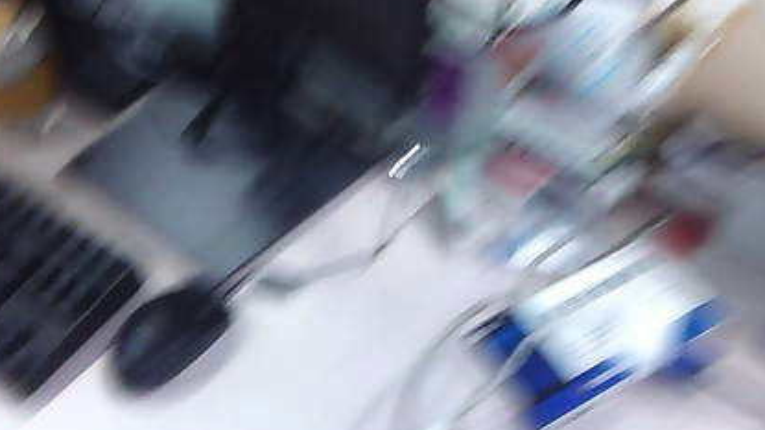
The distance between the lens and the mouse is 66.3 cm.
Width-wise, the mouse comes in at 6.1 cm.
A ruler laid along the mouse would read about 10.5 cm.
